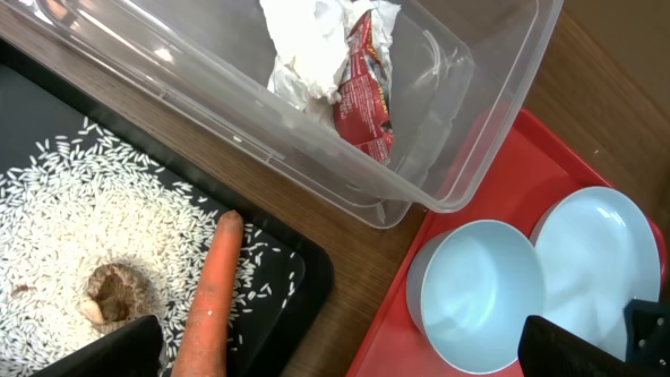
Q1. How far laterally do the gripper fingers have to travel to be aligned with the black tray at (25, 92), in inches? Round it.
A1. It comes to 8 inches left.

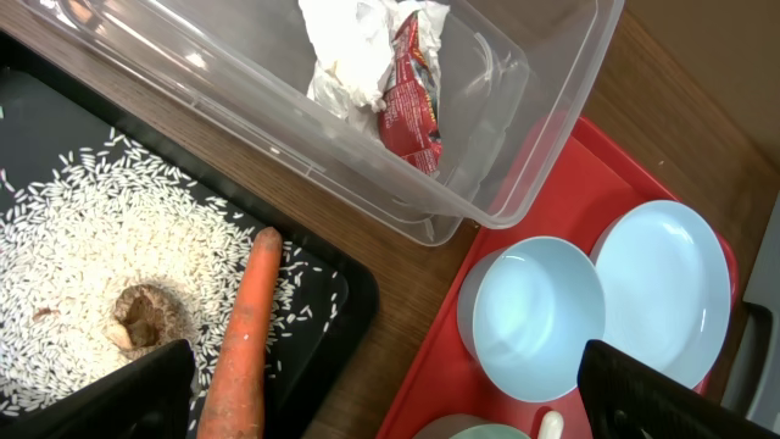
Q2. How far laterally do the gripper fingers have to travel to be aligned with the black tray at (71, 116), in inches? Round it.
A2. It comes to 7 inches left.

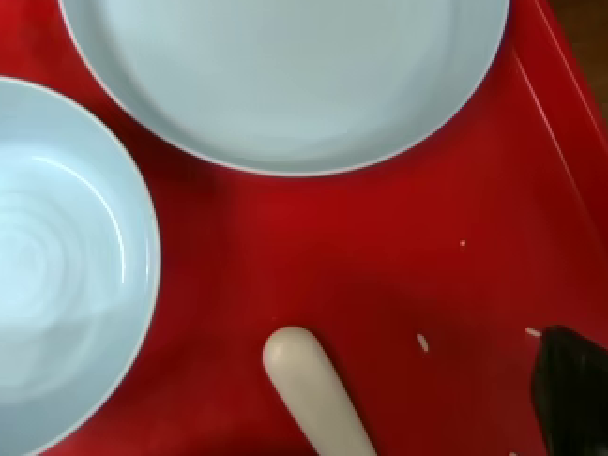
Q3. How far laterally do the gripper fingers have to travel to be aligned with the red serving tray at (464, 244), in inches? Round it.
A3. It comes to 3 inches right.

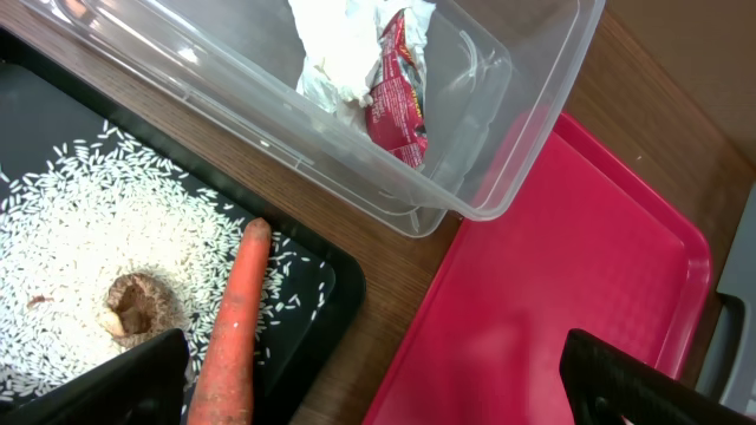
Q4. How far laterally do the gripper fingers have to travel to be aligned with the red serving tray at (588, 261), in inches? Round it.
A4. It comes to 8 inches right.

